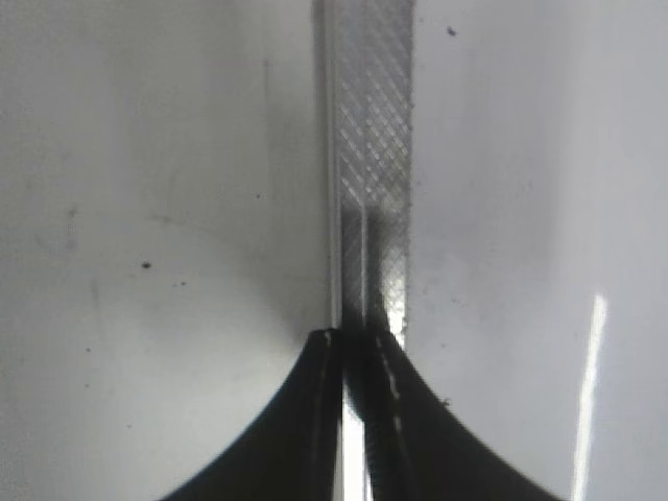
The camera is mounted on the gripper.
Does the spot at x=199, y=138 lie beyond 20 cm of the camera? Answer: No.
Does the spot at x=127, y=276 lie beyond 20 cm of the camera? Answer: No.
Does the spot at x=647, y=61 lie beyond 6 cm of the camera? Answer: Yes.
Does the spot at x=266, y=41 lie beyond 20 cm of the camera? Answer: No.
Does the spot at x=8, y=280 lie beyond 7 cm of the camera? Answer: Yes.
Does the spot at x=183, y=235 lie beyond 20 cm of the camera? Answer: No.
